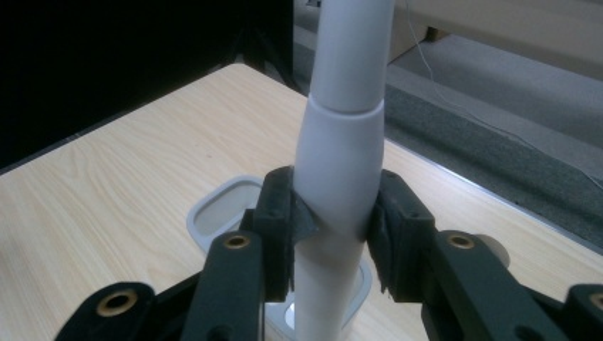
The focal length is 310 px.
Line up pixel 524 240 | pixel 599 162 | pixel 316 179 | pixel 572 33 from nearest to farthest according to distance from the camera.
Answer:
pixel 316 179
pixel 524 240
pixel 572 33
pixel 599 162

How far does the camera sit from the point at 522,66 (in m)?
1.826

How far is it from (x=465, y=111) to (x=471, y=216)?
1366 mm

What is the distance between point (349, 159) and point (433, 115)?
1.621 m

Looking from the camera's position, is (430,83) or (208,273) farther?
(430,83)

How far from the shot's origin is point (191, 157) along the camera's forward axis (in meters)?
0.463

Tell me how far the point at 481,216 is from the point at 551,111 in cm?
158.7

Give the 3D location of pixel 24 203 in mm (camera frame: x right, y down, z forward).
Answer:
(-367, 45, 407)

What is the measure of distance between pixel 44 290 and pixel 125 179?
0.521 ft

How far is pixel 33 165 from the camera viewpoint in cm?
45.4

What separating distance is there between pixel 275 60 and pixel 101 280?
4.079 feet

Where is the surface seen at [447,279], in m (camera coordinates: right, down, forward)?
(0.029, 0.022, 0.062)

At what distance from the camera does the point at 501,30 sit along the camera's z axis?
4.212ft

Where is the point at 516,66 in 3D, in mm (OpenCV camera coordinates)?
(1286, -621, 1826)

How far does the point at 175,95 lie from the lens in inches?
22.24

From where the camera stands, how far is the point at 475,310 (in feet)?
0.168

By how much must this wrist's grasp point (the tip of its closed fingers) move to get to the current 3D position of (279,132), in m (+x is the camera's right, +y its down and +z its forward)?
(-0.043, -0.066, 0.384)

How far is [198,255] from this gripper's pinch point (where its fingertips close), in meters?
0.291

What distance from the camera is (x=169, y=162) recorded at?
45.5 centimetres

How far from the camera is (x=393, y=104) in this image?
160.1 centimetres

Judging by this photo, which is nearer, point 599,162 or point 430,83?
point 599,162

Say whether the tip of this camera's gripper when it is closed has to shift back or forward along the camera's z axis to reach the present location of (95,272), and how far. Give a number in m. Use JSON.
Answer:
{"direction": "forward", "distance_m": 0.232}

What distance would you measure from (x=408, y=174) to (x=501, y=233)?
0.132 m

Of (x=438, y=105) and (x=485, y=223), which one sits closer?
(x=485, y=223)

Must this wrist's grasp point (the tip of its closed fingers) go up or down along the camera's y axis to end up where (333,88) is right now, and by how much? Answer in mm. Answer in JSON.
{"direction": "up", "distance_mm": 25}

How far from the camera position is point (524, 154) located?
1.362 m

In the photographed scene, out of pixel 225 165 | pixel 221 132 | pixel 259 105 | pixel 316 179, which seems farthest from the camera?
pixel 259 105
